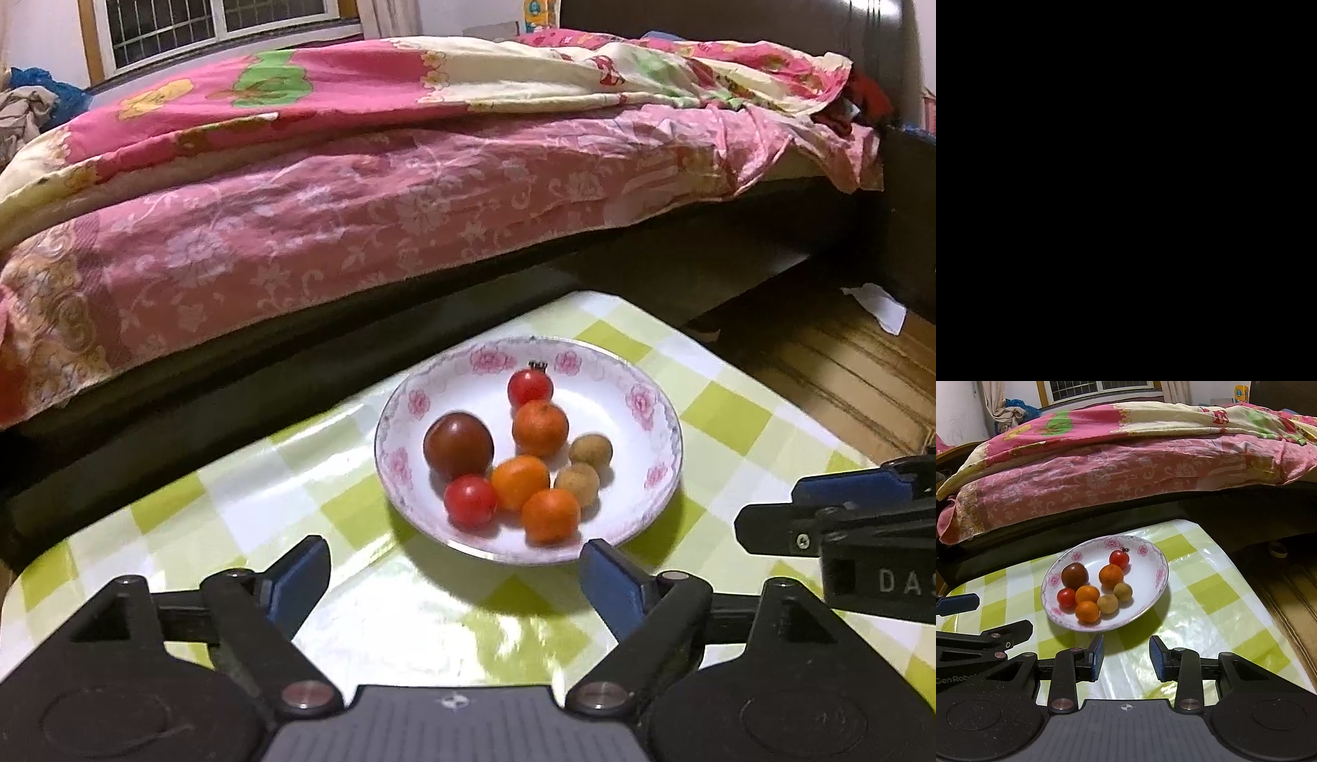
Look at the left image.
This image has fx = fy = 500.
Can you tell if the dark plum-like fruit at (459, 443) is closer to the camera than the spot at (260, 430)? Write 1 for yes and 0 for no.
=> 1
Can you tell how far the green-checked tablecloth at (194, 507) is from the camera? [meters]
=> 0.284 meters.
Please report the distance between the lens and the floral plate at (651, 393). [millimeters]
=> 310 millimeters.
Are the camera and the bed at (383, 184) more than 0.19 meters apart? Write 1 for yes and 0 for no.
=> 1
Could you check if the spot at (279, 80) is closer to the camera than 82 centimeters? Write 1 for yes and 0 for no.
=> 1
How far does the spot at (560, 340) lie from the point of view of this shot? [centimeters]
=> 35.7 centimeters.
